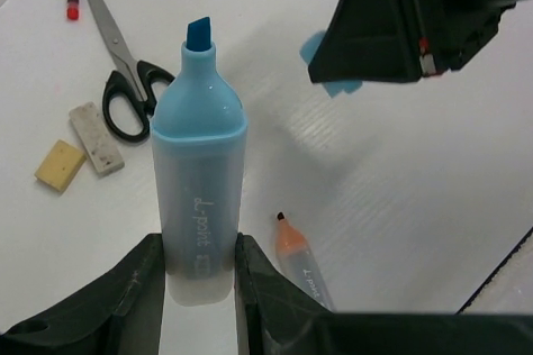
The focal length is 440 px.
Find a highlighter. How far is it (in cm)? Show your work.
Position in the image: (198, 179)
Edge pixels: (152, 144), (244, 152)
Apparent size = sqrt((244 - 152)^2 + (152 - 144)^2) = 92 px
Actual size ≈ 2.2 cm
Depth = focal length * actual size / apparent size = 440 * 2.2 / 92 = 10.5 cm
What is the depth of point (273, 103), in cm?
35.2
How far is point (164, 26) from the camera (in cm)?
35.9
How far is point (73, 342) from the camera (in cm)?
5.8
